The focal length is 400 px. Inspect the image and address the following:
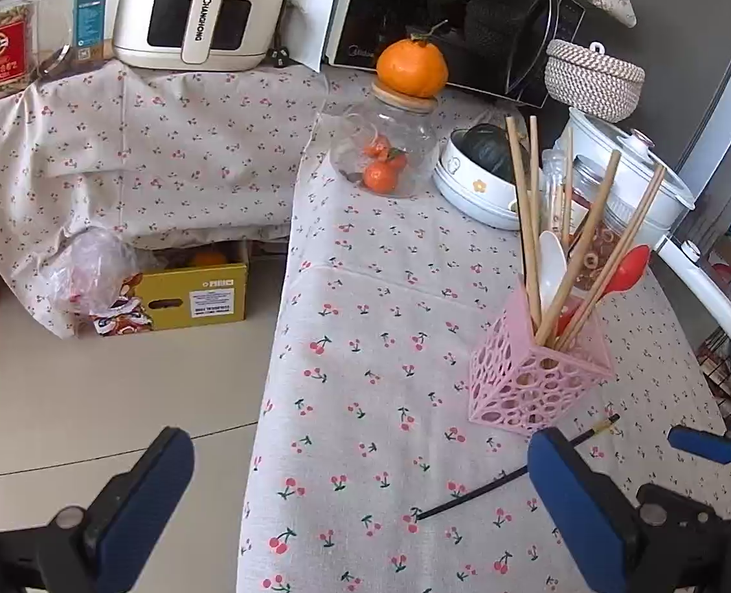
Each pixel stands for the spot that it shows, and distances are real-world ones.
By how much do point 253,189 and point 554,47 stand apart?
1.699 feet

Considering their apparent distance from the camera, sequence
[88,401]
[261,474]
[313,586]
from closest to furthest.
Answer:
[313,586]
[261,474]
[88,401]

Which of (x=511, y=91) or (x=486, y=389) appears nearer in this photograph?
(x=486, y=389)

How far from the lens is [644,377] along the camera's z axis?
1.289ft

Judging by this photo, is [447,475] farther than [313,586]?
Yes

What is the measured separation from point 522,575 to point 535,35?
0.74 meters

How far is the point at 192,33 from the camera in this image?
0.35m

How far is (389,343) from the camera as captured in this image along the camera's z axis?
1.067ft

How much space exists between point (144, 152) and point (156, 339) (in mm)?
314

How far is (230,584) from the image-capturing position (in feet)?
1.31

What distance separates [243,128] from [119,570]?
21.86 inches

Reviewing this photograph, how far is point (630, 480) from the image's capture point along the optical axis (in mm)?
284

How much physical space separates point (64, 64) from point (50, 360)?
0.46 m

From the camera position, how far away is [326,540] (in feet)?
0.67

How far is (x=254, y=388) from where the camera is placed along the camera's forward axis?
60.0cm

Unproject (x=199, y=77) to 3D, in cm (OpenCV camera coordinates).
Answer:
(-21.5, -29.2, 43.4)

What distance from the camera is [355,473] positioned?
0.24m

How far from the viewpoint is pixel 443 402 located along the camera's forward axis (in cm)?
30.1

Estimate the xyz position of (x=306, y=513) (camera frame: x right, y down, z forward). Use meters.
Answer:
(-0.035, 0.131, 0.213)

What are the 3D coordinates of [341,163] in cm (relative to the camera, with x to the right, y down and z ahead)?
(-2.9, -16.3, 47.0)

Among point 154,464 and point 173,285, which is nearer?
point 154,464

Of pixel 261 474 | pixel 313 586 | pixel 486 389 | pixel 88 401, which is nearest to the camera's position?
pixel 313 586

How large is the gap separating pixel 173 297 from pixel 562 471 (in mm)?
604
